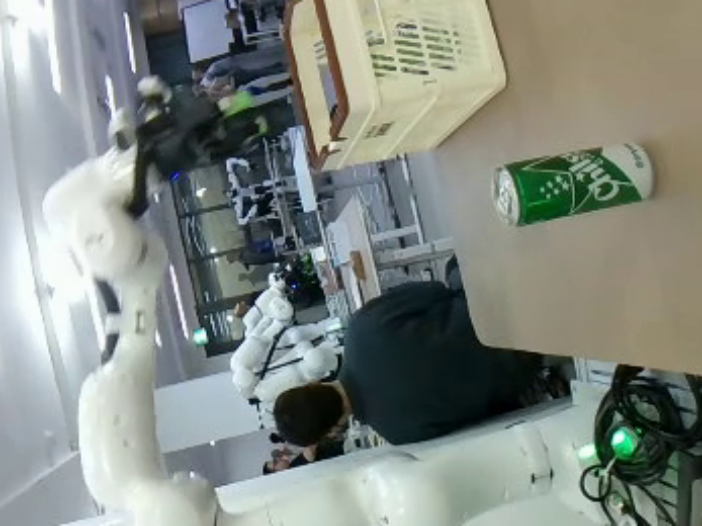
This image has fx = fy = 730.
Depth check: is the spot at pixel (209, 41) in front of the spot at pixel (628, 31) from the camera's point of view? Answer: no
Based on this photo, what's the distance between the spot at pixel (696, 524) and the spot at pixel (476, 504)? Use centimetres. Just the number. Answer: 31.9
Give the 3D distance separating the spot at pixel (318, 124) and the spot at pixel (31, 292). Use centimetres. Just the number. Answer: 353.1
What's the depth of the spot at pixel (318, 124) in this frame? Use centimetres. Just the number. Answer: 118.8
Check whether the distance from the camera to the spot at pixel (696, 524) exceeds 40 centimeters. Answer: yes
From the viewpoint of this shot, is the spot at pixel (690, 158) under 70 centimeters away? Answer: yes
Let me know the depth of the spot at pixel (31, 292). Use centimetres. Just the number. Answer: 414.6
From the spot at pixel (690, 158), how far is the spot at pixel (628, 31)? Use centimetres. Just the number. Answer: 12.7
